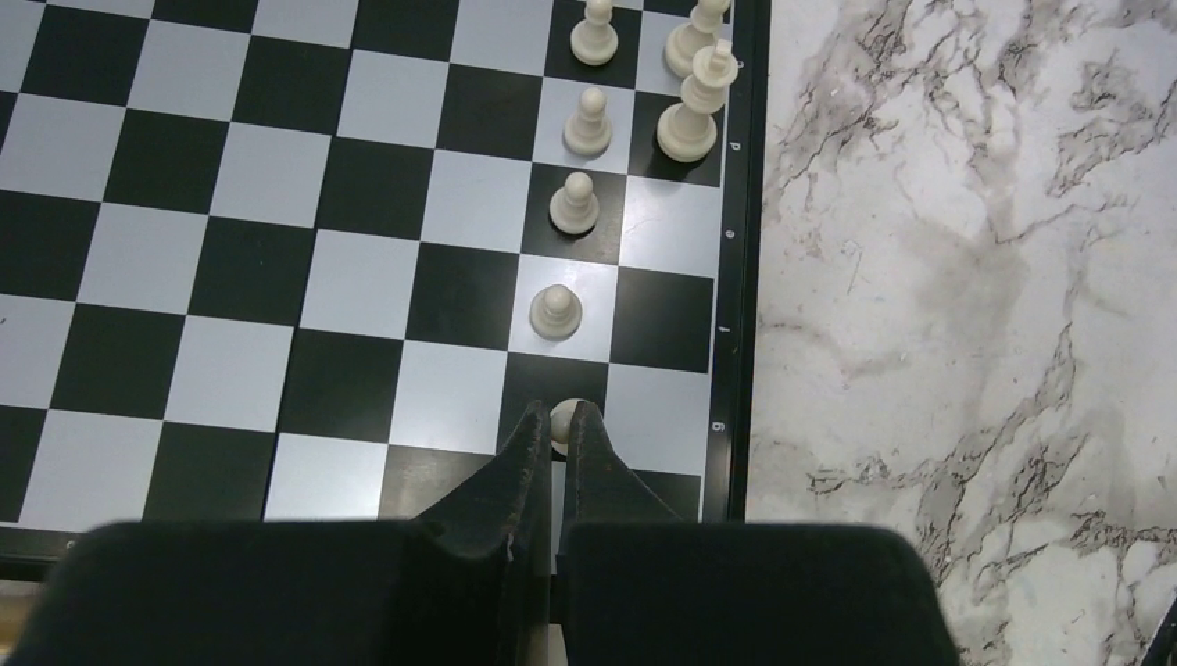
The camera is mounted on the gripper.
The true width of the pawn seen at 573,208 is 0.015 m.
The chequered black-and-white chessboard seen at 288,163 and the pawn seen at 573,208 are 0.092 m apart.
